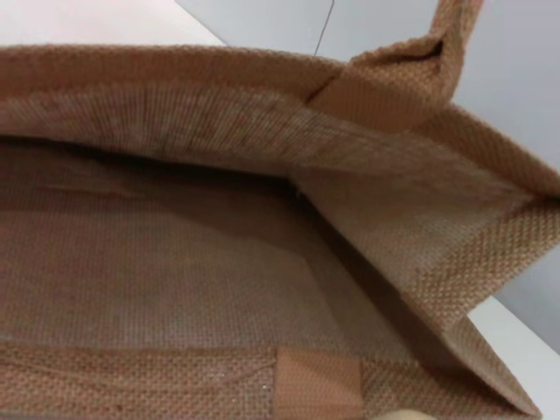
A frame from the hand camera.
- Say the depth of the surface at (524,39). Use centimetres. Use a full sentence.
- The surface at (524,39) appears at a camera distance of 34.8cm.
- In this picture, how far from the camera is the surface at (497,318)? Use centimetres. Use a full sentence.
- The estimated depth of the surface at (497,318) from the camera is 34.0cm.
- Tell me if the surface at (241,17) is farther away than the surface at (494,331). Write 1 for yes and 0 for no.
- 1
